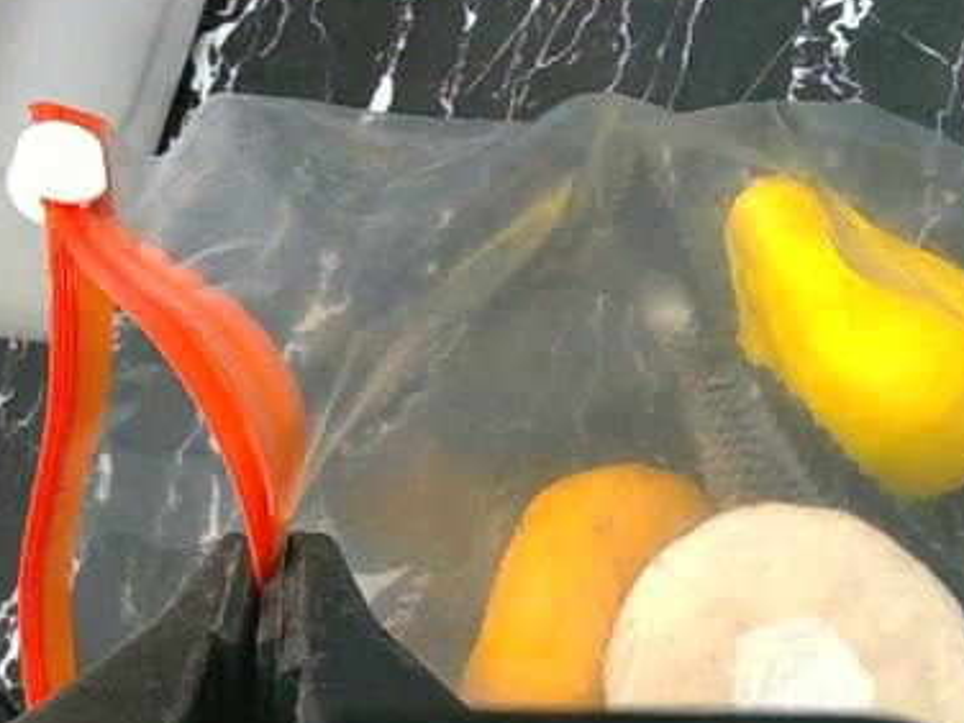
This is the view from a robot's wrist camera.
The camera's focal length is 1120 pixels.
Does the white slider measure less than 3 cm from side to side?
yes
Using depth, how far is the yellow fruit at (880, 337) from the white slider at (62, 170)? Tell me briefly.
Best guess: 19.2 cm.
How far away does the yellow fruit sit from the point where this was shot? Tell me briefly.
It's roughly 26.0 cm from the lens.
